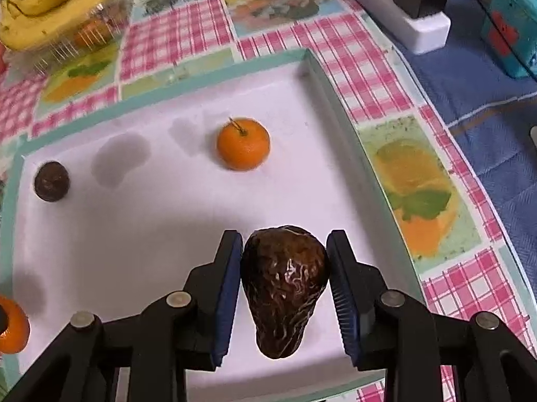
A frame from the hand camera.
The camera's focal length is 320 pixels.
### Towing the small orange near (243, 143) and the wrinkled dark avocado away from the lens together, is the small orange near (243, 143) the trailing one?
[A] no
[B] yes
[A]

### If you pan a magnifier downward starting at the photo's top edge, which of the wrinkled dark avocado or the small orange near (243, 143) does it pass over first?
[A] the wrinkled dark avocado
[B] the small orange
[B]

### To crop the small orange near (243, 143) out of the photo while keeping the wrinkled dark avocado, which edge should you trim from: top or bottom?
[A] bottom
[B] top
[B]

